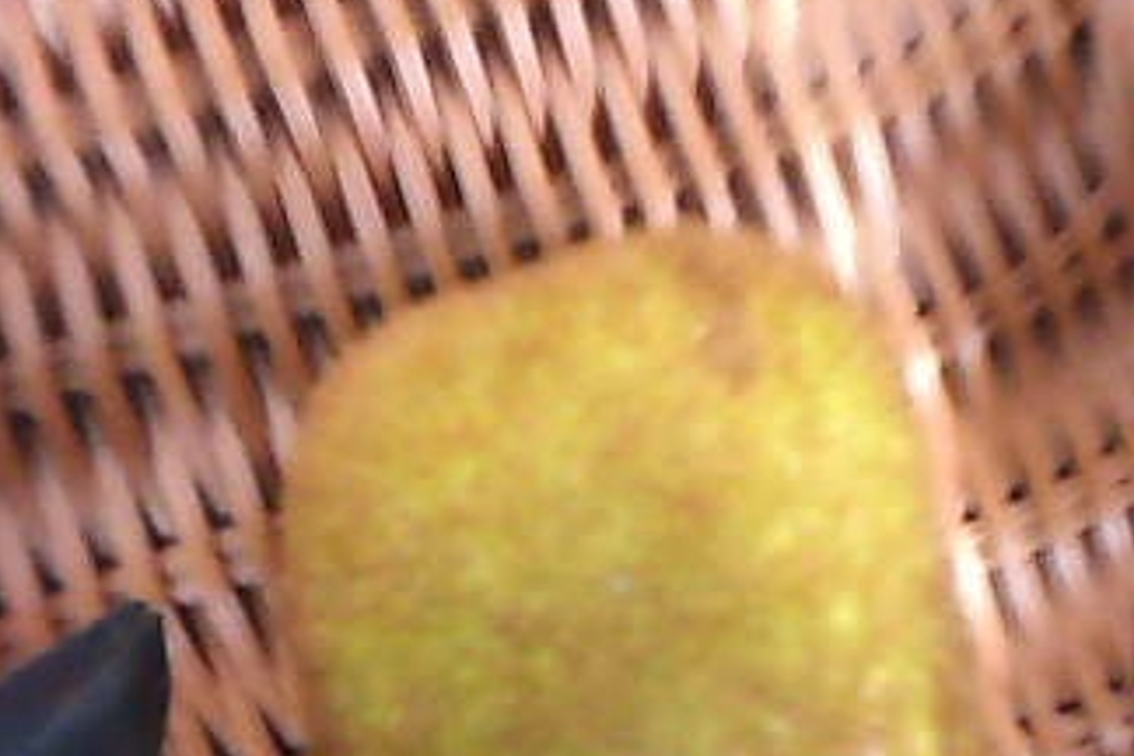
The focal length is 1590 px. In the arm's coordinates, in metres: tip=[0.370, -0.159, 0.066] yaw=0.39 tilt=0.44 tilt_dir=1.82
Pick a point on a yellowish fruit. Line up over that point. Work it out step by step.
Yellowish fruit: at (635, 677)
Spot straight below the gripper: (672, 639)
Offset right in the image ≈ -0.004 m
Offset up in the image ≈ -0.001 m
Image right, in the arm's axes = (cos(yaw), sin(yaw)) = (cos(0.39), sin(0.39)) = (0.925, 0.380)
Image up, in the arm's axes = (-sin(yaw), cos(yaw)) = (-0.380, 0.925)
Move = offset right · image right + offset up · image up = -0.004 · (0.925, 0.380) + (-0.001) · (-0.380, 0.925) = (-0.003, -0.002) m
New position = tip + move = (0.370, -0.159) + (-0.003, -0.002) = (0.367, -0.161) m
Length of the move = √((-0.003)² + (-0.002)²) = 0.004 m
Lined up before moving (within 0.02 m)? 0.004 < 0.02, so yes
